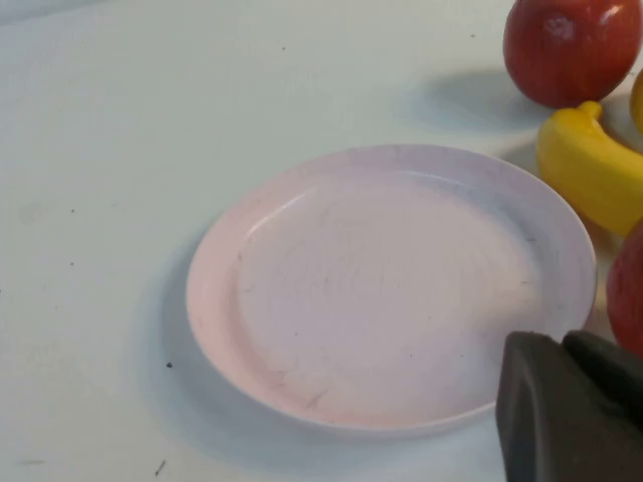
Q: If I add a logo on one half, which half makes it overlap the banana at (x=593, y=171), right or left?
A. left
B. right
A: B
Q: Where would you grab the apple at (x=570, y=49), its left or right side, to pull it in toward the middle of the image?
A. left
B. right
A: A
